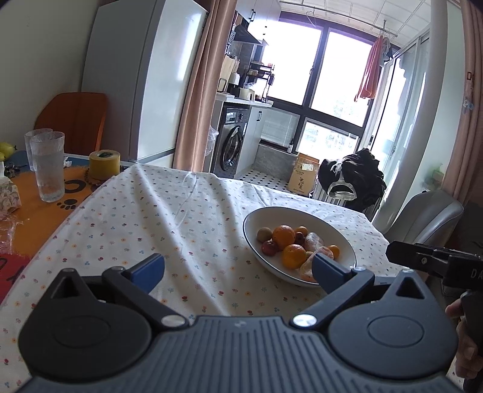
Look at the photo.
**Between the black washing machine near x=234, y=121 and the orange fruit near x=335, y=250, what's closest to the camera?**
orange fruit

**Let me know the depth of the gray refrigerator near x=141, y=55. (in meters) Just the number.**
0.761

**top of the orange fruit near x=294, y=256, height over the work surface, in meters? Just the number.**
0.038

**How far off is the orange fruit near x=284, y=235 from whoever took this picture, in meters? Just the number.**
0.361

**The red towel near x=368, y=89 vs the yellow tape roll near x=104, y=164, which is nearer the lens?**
yellow tape roll

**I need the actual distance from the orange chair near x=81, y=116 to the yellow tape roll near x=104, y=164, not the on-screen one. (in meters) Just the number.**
0.693

